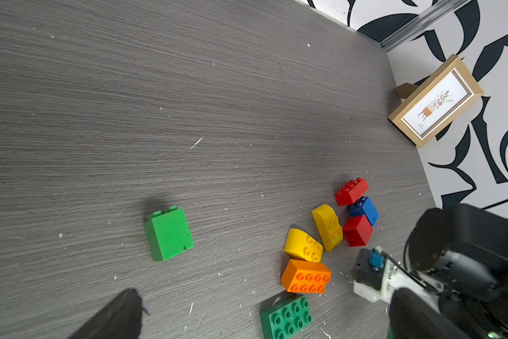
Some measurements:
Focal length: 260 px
Find: distance between gripper tips and the orange brick seen at 305,275.

About 26.6 centimeters.

Can you see if the green brick seen at 167,226 is left of the fingertips?

Yep

Lateral offset direction of the red cube seen at 356,230 relative to the TCP: left or right?

The red cube seen at 356,230? right.

Tell the distance of the fingers tips to the yellow brick seen at 302,248.

Around 27.4 centimeters, I'd say.

Fingertips to the blue brick seen at 361,207: how far?

The blue brick seen at 361,207 is 39.4 centimeters away.

